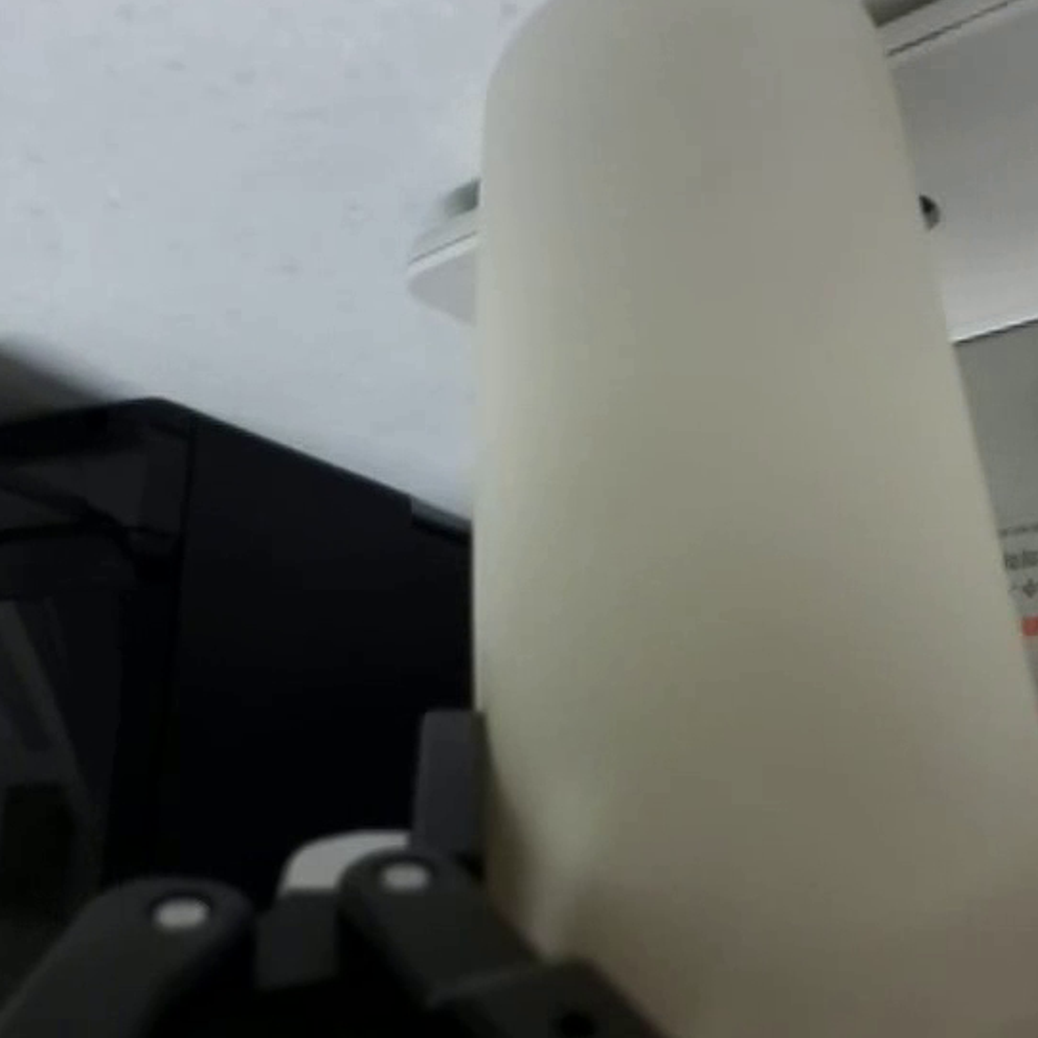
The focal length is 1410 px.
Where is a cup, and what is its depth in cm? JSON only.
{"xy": [724, 500], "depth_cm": 14.2}
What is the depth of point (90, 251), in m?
0.333
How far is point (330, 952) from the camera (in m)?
0.120
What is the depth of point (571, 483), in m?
0.150
